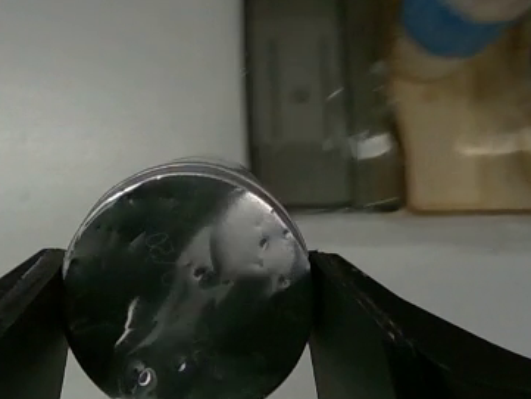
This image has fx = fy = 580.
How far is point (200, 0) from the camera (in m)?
0.369
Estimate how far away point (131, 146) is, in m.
0.360
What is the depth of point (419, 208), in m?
0.331
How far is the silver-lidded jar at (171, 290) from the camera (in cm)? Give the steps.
True size ≈ 5.2 cm
Edges: (66, 290), (311, 290)
Size in the image = 311 − 66 = 245 px
Depth = focal length × true size ÷ size in the image = 580 × 5.2 ÷ 245 = 12.3 cm
